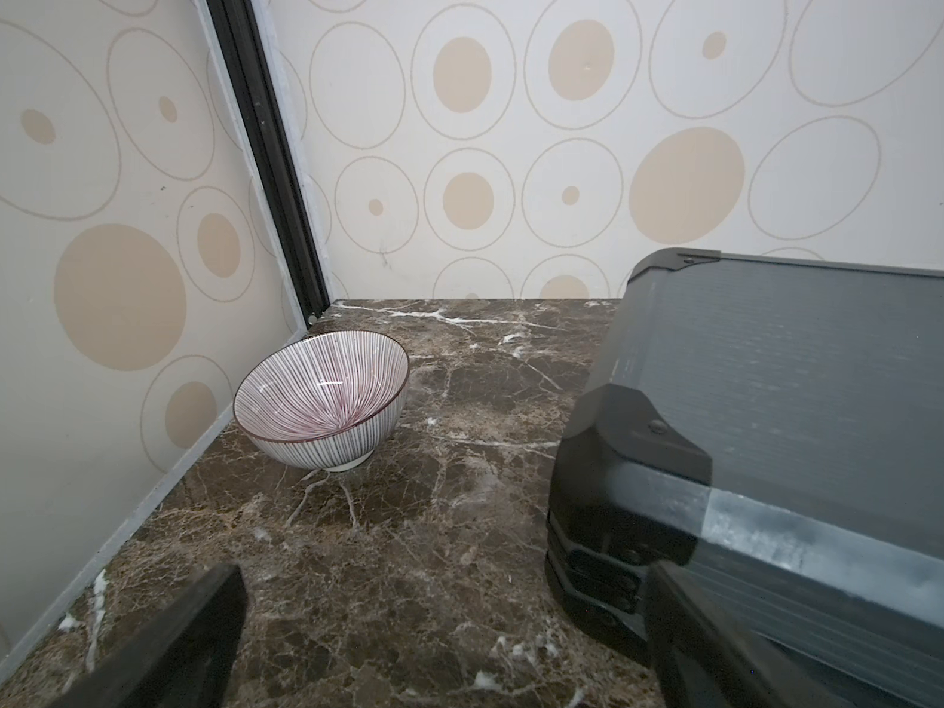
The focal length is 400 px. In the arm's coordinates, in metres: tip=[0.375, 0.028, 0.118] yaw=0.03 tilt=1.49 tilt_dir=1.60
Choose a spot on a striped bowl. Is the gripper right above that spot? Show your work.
Striped bowl: pixel (322, 402)
Where the gripper would land: below the image
Gap right in the image ~ -0.099 m
Gap up in the image ~ 0.194 m
Image right, in the arm's axes = (cos(yaw), sin(yaw)) = (cos(0.03), sin(0.03)) = (1.000, 0.030)
Image up, in the arm's axes = (-sin(yaw), cos(yaw)) = (-0.030, 1.000)
Move = gap right * image right + gap up * image up = -0.099 * (1.000, 0.030) + 0.194 * (-0.030, 1.000) = (-0.105, 0.191) m
Target = tip + move = (0.375, 0.028) + (-0.105, 0.191) = (0.270, 0.219) m
Length of the move = sqrt((-0.105)**2 + 0.191**2) = 0.218 m
Lined up (within 0.02 m)? 0.218 >= 0.02, so no
